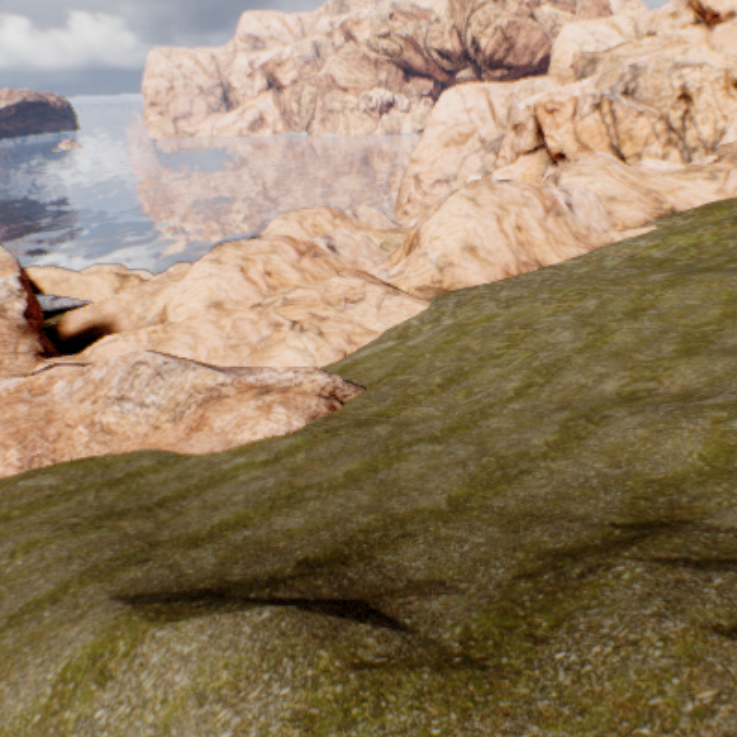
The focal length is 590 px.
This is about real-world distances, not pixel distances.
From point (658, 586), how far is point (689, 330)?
1327 cm

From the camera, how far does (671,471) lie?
9640 millimetres

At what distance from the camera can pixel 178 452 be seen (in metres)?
17.9

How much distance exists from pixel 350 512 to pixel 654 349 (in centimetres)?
1045

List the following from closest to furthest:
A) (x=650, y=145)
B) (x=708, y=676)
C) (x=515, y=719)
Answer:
(x=708, y=676) → (x=515, y=719) → (x=650, y=145)

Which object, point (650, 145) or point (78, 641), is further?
point (650, 145)

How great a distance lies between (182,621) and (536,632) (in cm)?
357

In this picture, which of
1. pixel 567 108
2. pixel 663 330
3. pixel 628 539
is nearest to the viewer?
pixel 628 539

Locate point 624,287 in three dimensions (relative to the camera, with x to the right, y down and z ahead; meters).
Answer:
(9.80, -3.10, 21.80)

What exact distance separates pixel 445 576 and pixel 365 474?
525 centimetres

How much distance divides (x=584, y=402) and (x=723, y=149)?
59.8 m

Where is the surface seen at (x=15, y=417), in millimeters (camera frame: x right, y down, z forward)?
(-11654, 1534, 20673)

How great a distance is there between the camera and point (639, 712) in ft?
14.3

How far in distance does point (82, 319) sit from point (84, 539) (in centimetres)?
3925

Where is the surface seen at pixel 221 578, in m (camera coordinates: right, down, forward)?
(-1.99, 2.84, 8.53)

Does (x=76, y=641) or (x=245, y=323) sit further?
(x=245, y=323)

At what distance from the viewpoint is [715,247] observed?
1138 inches

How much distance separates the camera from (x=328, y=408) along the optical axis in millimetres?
19099

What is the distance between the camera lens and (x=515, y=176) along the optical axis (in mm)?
75010

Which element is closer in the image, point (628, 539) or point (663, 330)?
point (628, 539)

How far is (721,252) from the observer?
90.2 ft

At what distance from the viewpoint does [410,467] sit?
1267cm

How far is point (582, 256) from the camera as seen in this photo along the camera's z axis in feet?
116
